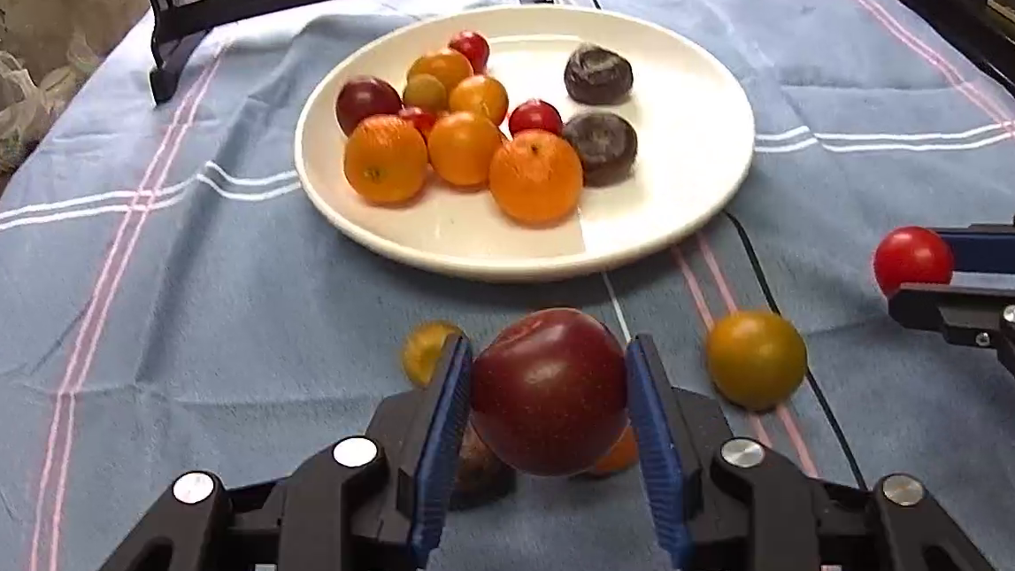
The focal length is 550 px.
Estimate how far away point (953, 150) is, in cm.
32.7
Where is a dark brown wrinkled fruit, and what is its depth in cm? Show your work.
Position in the image: (595, 75)
Opposite edges: (565, 66), (631, 88)
Span in pixels = √((631 - 565)² + (88 - 66)²) = 70 px
Real span ≈ 4.4 cm
Depth = focal length × real span / span in pixels = 550 × 4.4 / 70 = 34.6 cm
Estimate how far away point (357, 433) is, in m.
0.19
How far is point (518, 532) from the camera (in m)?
0.16
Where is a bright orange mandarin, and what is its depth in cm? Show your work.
Position in the image: (536, 172)
Opposite edges: (535, 130), (535, 224)
Span in pixels = 224 - 130 = 94 px
Real span ≈ 4.4 cm
Depth = focal length × real span / span in pixels = 550 × 4.4 / 94 = 25.7 cm
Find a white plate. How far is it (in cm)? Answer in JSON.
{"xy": [688, 111], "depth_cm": 32.2}
